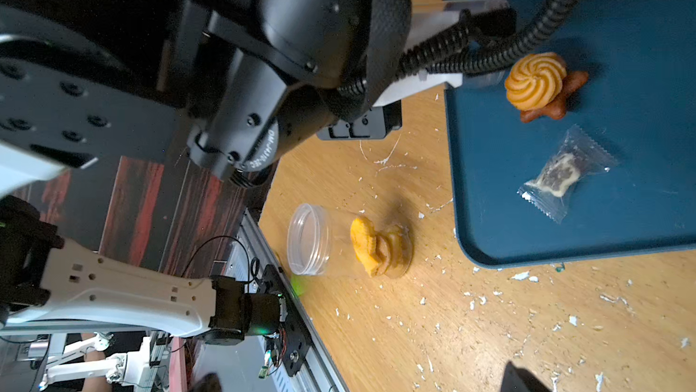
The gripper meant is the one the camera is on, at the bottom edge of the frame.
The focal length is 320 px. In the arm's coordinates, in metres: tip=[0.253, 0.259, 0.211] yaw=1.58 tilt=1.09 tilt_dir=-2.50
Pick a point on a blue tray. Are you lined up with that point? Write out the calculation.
Blue tray: pixel (684, 24)
Going straight down, the gripper lands at: (581, 353)
Error right in the image ≈ 0.100 m
Error up in the image ≈ 0.192 m
Image right, in the arm's axes = (cos(yaw), sin(yaw)) = (cos(1.58), sin(1.58)) = (-0.009, 1.000)
Image up, in the arm's axes = (-sin(yaw), cos(yaw)) = (-1.000, -0.009)
Move = error right × image right + error up × image up = 0.100 × (-0.009, 1.000) + 0.192 × (-1.000, -0.009) = (-0.193, 0.098) m
Goal = tip + move = (0.253, 0.259) + (-0.193, 0.098) = (0.060, 0.357) m
Distance to move = √((-0.193)² + 0.098²) = 0.216 m
Lined up (within 0.02 m)? 0.216 ≥ 0.02, so no
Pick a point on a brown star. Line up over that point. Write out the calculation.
Brown star: pixel (559, 111)
Going straight down, the gripper lands at: (581, 353)
Error right in the image ≈ 0.024 m (as if seen from straight overhead; perspective puts the point's pixel left of the landing spot)
Error up in the image ≈ 0.164 m
Image right, in the arm's axes = (cos(yaw), sin(yaw)) = (cos(1.58), sin(1.58)) = (-0.009, 1.000)
Image up, in the arm's axes = (-sin(yaw), cos(yaw)) = (-1.000, -0.009)
Move = error right × image right + error up × image up = 0.024 × (-0.009, 1.000) + 0.164 × (-1.000, -0.009) = (-0.164, 0.023) m
Goal = tip + move = (0.253, 0.259) + (-0.164, 0.023) = (0.089, 0.282) m
Distance to move = √((-0.164)² + 0.023²) = 0.166 m
Lined up before the move (within 0.02 m)? 0.166 ≥ 0.02, so no
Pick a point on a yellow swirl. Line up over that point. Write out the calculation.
Yellow swirl: pixel (536, 78)
Going straight down, the gripper lands at: (581, 353)
Error right in the image ≈ 0.022 m (as if seen from straight overhead; perspective puts the point's pixel left of the landing spot)
Error up in the image ≈ 0.175 m
Image right, in the arm's axes = (cos(yaw), sin(yaw)) = (cos(1.58), sin(1.58)) = (-0.009, 1.000)
Image up, in the arm's axes = (-sin(yaw), cos(yaw)) = (-1.000, -0.009)
Move = error right × image right + error up × image up = 0.022 × (-0.009, 1.000) + 0.175 × (-1.000, -0.009) = (-0.175, 0.020) m
Goal = tip + move = (0.253, 0.259) + (-0.175, 0.020) = (0.078, 0.279) m
Distance to move = √((-0.175)² + 0.020²) = 0.176 m
Lined up before the move (within 0.02 m)? 0.176 ≥ 0.02, so no
